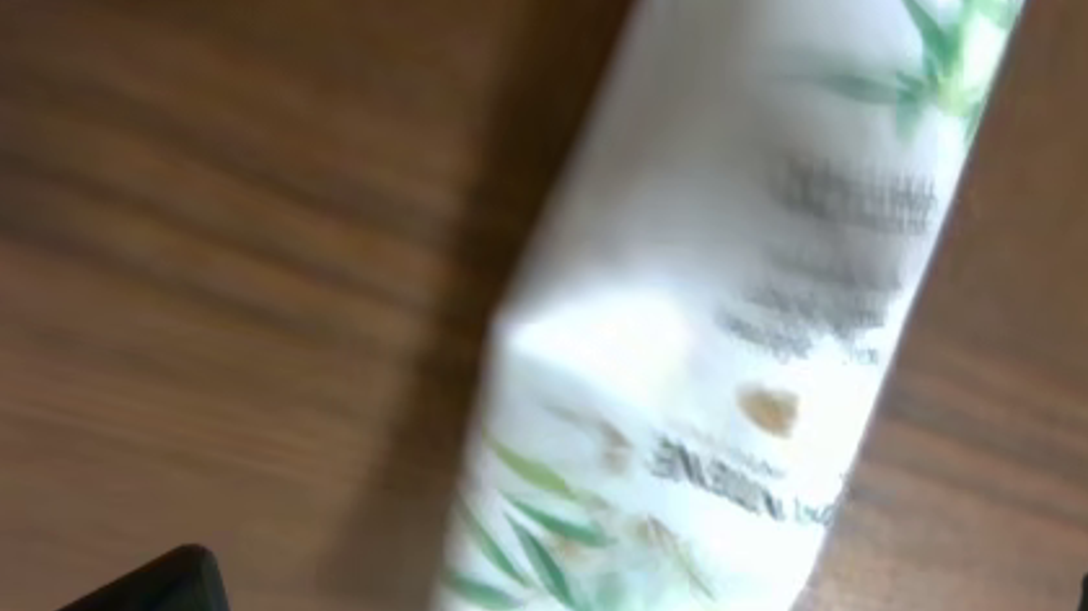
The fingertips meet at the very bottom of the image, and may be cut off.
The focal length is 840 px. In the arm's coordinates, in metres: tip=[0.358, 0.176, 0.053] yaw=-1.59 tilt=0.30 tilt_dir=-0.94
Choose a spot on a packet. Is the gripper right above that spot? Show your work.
Packet: pixel (695, 332)
Where the gripper would land: (582, 458)
Gap right in the image ≈ 0.017 m
Gap up in the image ≈ 0.021 m
Image right, in the arm's axes = (cos(yaw), sin(yaw)) = (cos(-1.59), sin(-1.59)) = (-0.019, -1.000)
Image up, in the arm's axes = (-sin(yaw), cos(yaw)) = (1.000, -0.019)
Move = gap right * image right + gap up * image up = 0.017 * (-0.019, -1.000) + 0.021 * (1.000, -0.019) = (0.021, -0.017) m
Goal = tip + move = (0.358, 0.176) + (0.021, -0.017) = (0.379, 0.159) m
Distance to move = sqrt(0.021^2 + (-0.017)^2) = 0.027 m
Lined up (within 0.02 m)? 0.027 >= 0.02, so no
